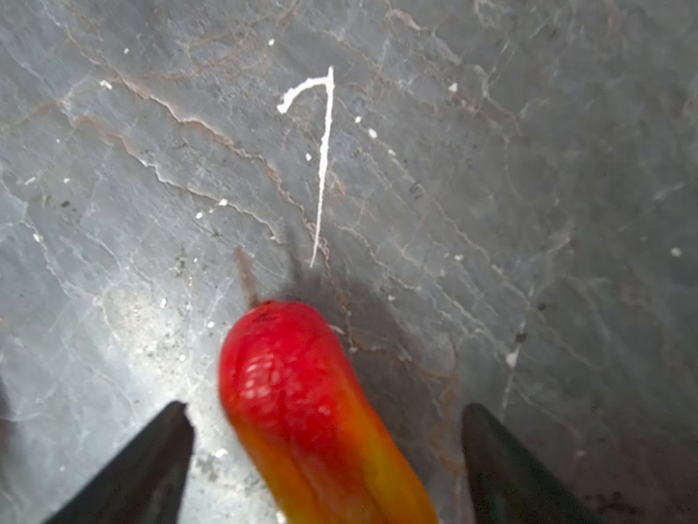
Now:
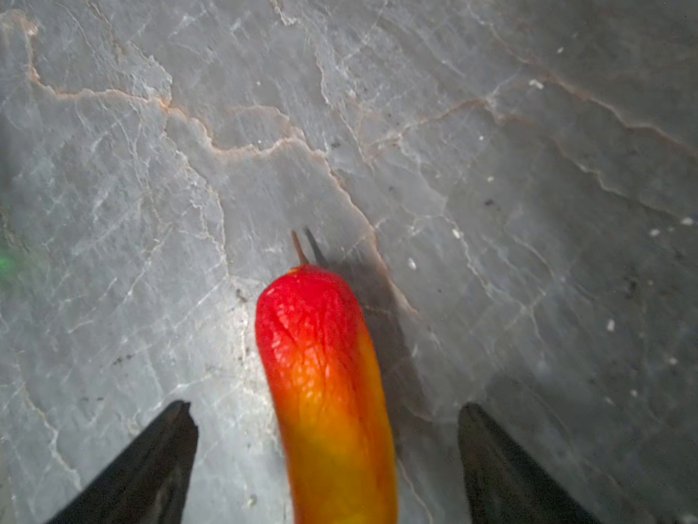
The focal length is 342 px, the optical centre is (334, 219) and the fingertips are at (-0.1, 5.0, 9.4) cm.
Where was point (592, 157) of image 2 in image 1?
[151, 152]
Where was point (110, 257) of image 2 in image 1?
out of view
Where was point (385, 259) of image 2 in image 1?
out of view
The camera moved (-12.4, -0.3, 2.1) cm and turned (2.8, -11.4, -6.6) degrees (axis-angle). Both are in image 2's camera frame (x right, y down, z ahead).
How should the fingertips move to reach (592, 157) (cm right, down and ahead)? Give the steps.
Same point in image 1: (151, 152)
Lens distortion: small
Without the rotation = (151, 152) rotated by (-2.8, 11.4, 6.6) degrees = (239, 159)
Disparity in x = 239 - 592 = -353 px
Pixels from centre = 239 - 334 = -95 px
Depth = (focal length * move right - pixels from centre * move ahead) / disparity = (342 * (-12.4) - (-95) * 2.1) / (-353) = (-4240.8 - (-199.5)) / (-353) = -4041.3 / (-353) = 11.4 cm
Right of the camera ~ 8.6 cm
Down from the camera ~ -1.9 cm
Offset = (right, down, depth) - fingertips = (8.6, -1.9, 11.4) - (-0.1, 5.0, 9.4) = (8.7, -6.9, 2.0) cm
Would closing now pinch that exact spot? no
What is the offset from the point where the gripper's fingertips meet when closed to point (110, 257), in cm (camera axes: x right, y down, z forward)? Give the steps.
Same point in image 1: out of view, so can't triangulate
Depth ~ 15.0 cm
Right of the camera = (x - centre x) * depth / focal length = (110 - 334) * 15.0 / 342 = -9.8 cm
Down from the camera = (y - centre y) * depth / focal length = (257 - 219) * 15.0 / 342 = 1.7 cm
Offset = (right, down, depth) - fingertips = (-9.8, 1.7, 15.0) - (-0.1, 5.0, 9.4) = (-9.7, -3.3, 5.6) cm
Would closing now pinch that exact spot? no
